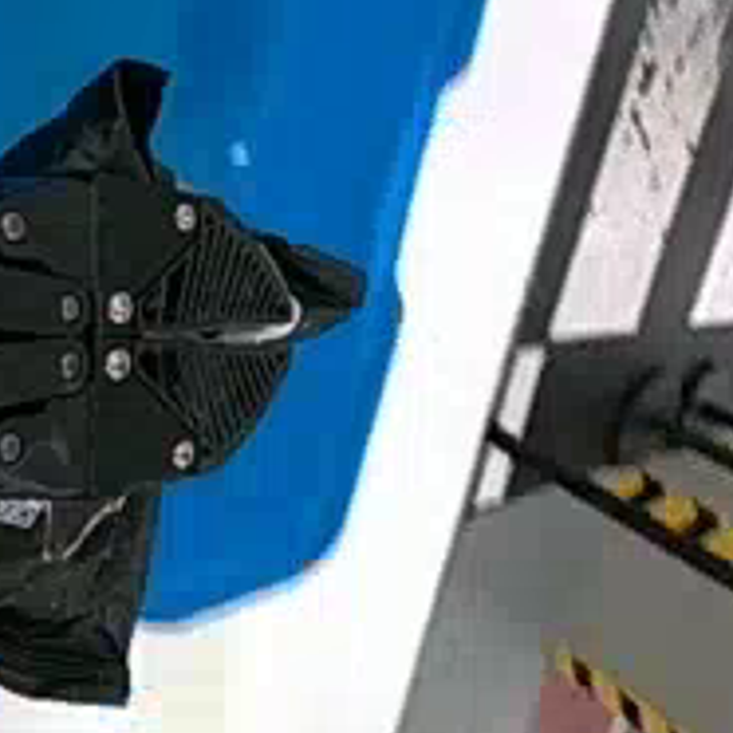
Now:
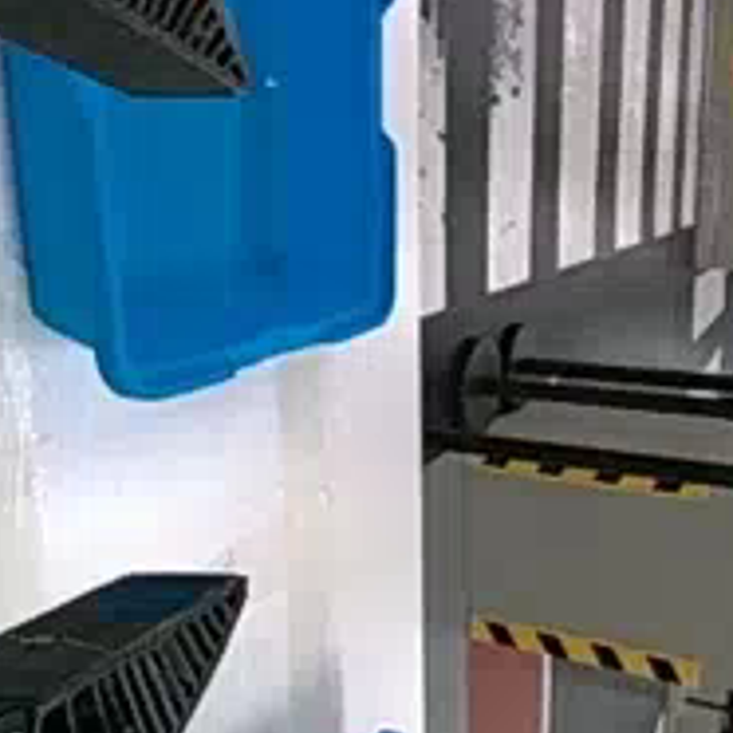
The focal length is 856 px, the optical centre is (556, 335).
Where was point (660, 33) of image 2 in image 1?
out of view
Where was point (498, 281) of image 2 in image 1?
[706, 315]
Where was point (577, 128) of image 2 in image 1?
out of view
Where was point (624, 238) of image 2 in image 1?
out of view
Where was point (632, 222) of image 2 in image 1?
out of view
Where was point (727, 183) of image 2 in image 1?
out of view
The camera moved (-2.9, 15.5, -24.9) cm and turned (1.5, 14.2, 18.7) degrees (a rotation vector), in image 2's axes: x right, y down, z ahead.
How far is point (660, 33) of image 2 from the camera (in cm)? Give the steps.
In image 1: out of view, so can't triangulate
Depth by eye ≈ 483.7 cm
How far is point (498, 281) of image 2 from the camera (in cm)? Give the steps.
In image 1: (706, 315)
Lens distortion: small
Corrected for the turn = (706, 315) rotated by (-1.5, -14.2, -18.7) degrees = (485, 325)
Disparity in y = 325 - 281 = 44 px
Pixels from centre = 325 - 335 = -10 px
Depth = (focal length · move down - pixels from centre · move ahead) / disparity = (856 · 15.5 - (-10) · (-24.9)) / 44 = (13268 - 249) / 44 = 13019 / 44 = 295.9 cm
